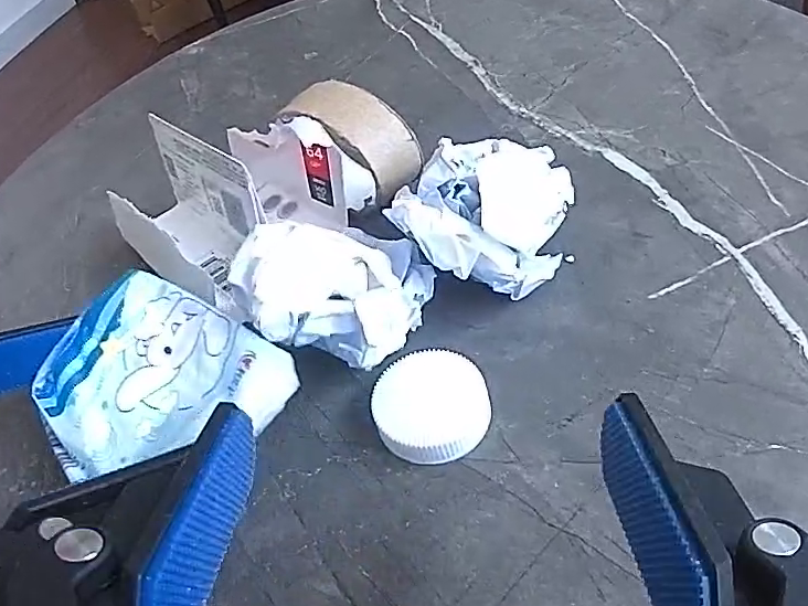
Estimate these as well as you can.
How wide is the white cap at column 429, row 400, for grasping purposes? 3.0 centimetres.
